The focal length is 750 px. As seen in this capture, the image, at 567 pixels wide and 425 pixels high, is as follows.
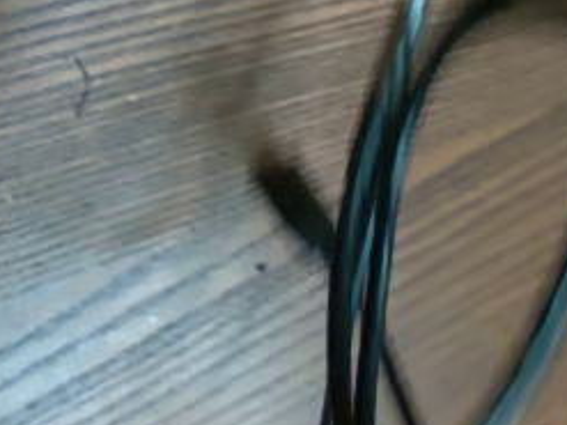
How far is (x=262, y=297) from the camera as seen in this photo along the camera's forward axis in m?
0.251

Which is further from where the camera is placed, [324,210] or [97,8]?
[324,210]

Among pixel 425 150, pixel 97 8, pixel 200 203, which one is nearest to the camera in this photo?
pixel 97 8

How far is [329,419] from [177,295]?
0.084 metres

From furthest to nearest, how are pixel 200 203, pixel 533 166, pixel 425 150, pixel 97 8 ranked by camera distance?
pixel 533 166 → pixel 425 150 → pixel 200 203 → pixel 97 8

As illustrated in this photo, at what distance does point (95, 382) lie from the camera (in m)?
0.237

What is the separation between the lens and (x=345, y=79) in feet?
0.773

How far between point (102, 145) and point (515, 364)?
200mm

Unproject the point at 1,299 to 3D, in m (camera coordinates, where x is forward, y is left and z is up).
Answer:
(0.217, 0.079, -0.025)

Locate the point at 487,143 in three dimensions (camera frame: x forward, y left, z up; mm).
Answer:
(266, -73, 24)

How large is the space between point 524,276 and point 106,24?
187 millimetres

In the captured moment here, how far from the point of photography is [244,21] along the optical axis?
217 millimetres

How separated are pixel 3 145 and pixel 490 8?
0.510ft

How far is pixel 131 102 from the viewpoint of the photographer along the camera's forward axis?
0.213 metres

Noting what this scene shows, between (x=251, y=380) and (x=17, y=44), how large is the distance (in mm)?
131

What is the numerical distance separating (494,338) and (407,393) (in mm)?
44

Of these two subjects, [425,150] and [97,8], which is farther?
[425,150]

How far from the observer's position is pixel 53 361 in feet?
0.752

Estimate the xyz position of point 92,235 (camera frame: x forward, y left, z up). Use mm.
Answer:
(221, 54, -7)

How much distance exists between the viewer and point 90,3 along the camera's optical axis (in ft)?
0.657

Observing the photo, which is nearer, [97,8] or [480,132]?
[97,8]

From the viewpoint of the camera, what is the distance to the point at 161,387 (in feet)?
0.810

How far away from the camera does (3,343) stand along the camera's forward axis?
221 mm
